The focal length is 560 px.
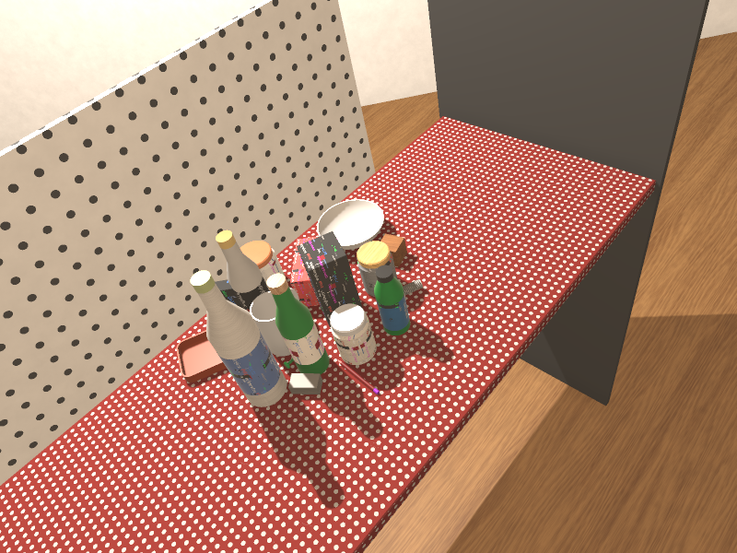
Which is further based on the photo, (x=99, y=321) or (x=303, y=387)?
(x=99, y=321)

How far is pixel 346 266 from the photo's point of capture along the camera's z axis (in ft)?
3.19

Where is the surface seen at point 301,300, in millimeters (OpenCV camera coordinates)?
(-134, 49, 1118)

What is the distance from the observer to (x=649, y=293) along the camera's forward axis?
213.6 centimetres

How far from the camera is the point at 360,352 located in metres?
0.98

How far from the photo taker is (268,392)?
963 millimetres

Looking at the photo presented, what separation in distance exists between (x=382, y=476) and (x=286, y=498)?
15.3 centimetres

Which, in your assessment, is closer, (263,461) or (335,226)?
(263,461)

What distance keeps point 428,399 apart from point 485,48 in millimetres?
815

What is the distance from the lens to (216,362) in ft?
3.52

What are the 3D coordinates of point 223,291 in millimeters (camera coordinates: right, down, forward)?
(-285, 30, 1094)

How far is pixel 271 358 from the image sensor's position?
0.94 m

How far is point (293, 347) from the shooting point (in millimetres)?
946

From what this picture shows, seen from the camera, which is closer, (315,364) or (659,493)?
(315,364)

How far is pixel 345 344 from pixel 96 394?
868mm

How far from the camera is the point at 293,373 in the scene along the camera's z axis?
3.273ft

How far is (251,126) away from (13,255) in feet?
2.11

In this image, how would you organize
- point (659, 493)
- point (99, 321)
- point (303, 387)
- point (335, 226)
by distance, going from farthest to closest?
point (659, 493) → point (99, 321) → point (335, 226) → point (303, 387)

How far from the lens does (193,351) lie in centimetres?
110.2

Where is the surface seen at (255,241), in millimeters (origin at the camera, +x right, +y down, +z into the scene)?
(-232, -71, 1146)

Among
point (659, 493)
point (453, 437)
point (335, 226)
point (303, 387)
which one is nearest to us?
point (453, 437)

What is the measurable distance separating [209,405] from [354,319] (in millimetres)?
315

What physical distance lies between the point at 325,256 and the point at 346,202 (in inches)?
13.25
